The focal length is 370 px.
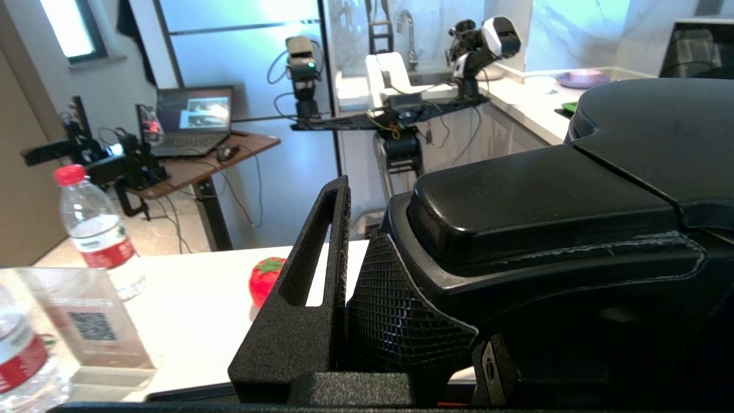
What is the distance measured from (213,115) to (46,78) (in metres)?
2.053

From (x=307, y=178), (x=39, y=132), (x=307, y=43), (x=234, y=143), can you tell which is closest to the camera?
(x=307, y=43)

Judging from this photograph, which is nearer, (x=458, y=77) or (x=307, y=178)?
(x=458, y=77)

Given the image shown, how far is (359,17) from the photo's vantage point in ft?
5.203

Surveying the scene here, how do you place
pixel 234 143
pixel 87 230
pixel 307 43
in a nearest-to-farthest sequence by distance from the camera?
1. pixel 87 230
2. pixel 307 43
3. pixel 234 143

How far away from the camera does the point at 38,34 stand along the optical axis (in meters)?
2.503

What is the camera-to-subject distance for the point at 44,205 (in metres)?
2.363

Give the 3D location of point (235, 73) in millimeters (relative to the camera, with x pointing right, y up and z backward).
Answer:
(-553, 582, -1553)

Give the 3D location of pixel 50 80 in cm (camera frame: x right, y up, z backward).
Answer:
(-223.0, 93.3, -259.1)

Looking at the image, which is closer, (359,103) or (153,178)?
(153,178)

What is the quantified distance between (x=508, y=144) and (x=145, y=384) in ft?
4.263

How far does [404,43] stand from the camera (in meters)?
1.952

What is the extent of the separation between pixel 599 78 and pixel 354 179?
110.3 cm

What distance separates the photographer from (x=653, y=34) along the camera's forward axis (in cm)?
127.1

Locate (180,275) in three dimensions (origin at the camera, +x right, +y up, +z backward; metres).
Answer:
(-0.309, -0.103, -0.612)

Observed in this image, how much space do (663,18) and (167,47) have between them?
183.7 centimetres

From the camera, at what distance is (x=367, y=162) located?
1823 mm

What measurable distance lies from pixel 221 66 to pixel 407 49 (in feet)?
3.149

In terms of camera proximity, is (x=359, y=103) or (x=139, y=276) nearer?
(x=139, y=276)

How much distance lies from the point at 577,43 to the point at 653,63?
271 millimetres

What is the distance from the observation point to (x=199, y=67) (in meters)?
1.541

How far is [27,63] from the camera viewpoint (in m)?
2.388

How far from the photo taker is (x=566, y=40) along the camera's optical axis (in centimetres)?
142.6
